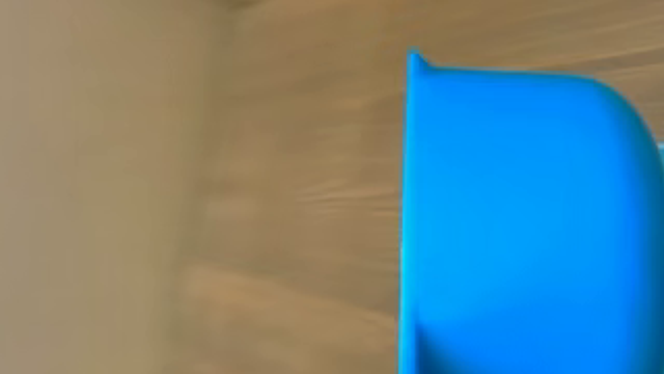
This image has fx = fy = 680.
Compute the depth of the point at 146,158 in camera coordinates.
It's 961 millimeters away.
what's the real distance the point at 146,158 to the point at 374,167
That's roughly 419 millimeters.
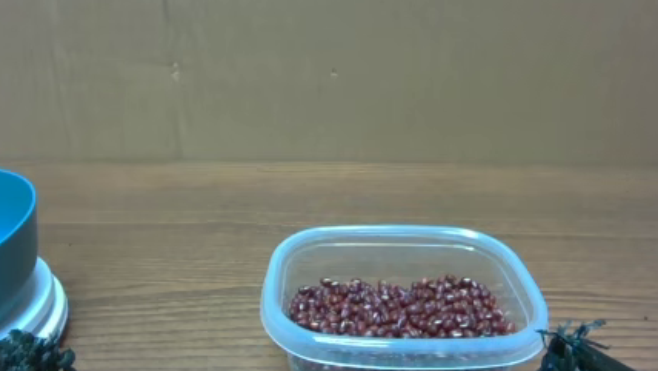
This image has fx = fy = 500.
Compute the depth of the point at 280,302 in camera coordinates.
It's 295 millimeters away.
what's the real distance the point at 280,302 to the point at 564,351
That's roughly 219 millimeters.
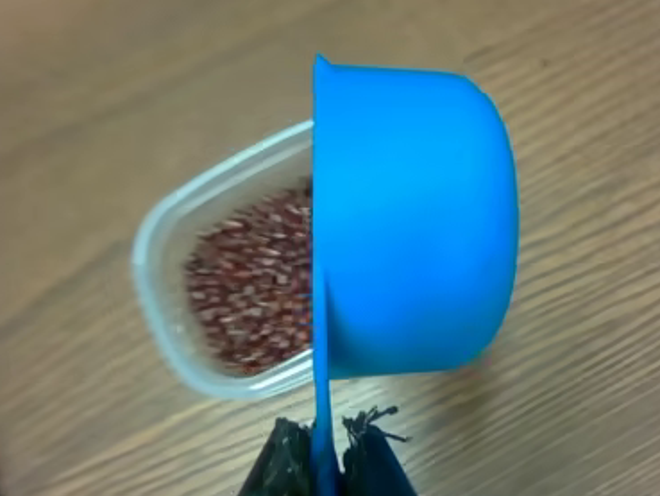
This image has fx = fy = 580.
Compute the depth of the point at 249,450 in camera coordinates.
It's 342 millimeters away.
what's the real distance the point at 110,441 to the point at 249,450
That's roughly 87 millimeters.
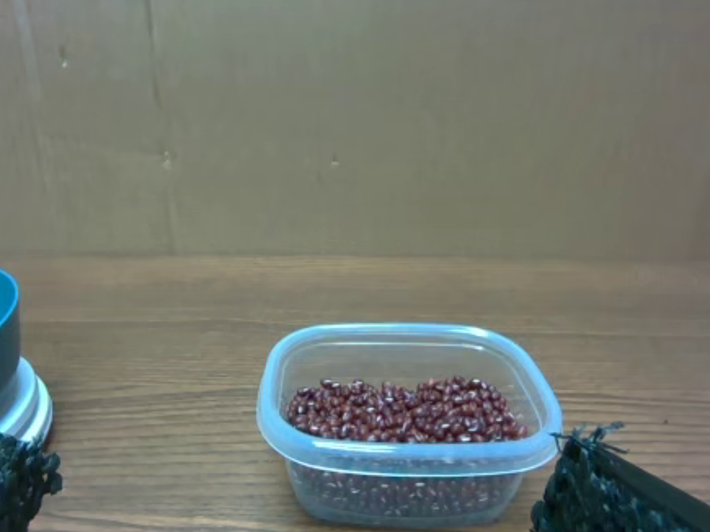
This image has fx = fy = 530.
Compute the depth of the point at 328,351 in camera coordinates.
It's 347 millimeters away.
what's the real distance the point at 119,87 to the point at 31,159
That's roughly 141 millimeters.
